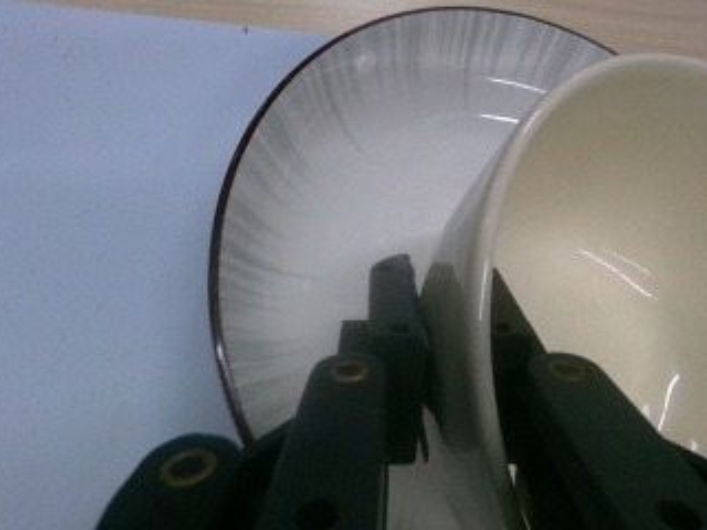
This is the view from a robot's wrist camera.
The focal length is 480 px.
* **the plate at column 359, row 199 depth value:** 147mm
